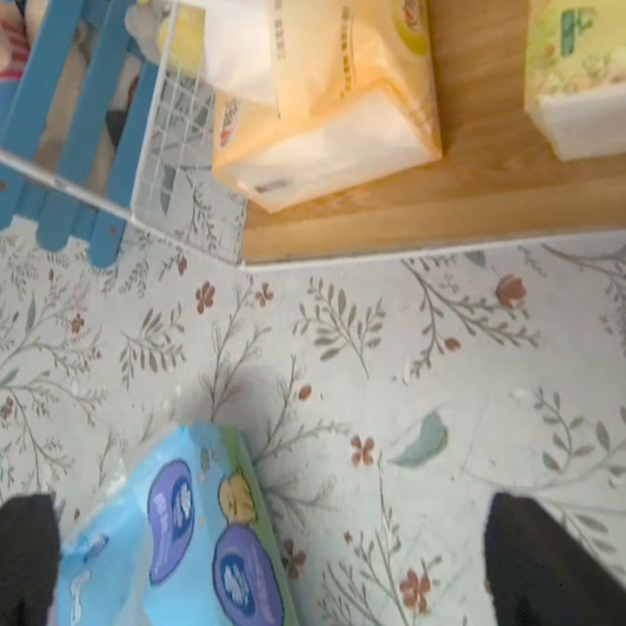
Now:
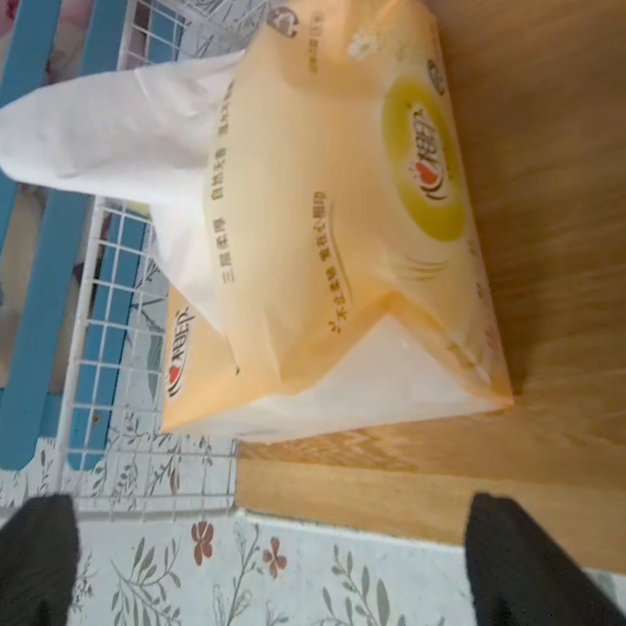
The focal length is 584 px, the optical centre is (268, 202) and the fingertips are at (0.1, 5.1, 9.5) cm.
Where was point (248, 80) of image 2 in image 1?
out of view
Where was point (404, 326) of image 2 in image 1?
[386, 95]
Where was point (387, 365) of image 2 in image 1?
[372, 118]
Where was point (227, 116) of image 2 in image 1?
out of view
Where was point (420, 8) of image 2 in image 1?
out of view
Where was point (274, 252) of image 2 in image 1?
[314, 40]
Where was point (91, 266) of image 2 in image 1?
[118, 117]
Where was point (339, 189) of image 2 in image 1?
[357, 9]
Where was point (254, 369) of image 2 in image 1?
[291, 115]
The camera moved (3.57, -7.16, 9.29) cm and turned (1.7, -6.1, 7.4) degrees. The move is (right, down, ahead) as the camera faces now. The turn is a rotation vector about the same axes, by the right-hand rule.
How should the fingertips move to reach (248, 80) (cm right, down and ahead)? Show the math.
Match in image 1: out of view, so can't triangulate
Depth ≈ 17.9 cm
Right of the camera ≈ -0.6 cm
Down from the camera ≈ -3.5 cm
From the fingertips = (right, down, depth) - fingertips = (-0.6, -3.5, 17.9) - (0.1, 5.1, 9.5) = (-0.7, -8.6, 8.4) cm
Between the fingers? no
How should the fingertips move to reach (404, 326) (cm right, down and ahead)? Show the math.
Match in image 1: (386, 95)
Lens distortion: small, but non-square pixels can throw off triangulation
Depth ≈ 14.2 cm
Right of the camera ≈ 3.3 cm
Down from the camera ≈ 2.8 cm
From the fingertips = (right, down, depth) - fingertips = (3.3, 2.8, 14.2) - (0.1, 5.1, 9.5) = (3.2, -2.3, 4.7) cm
Between the fingers? no
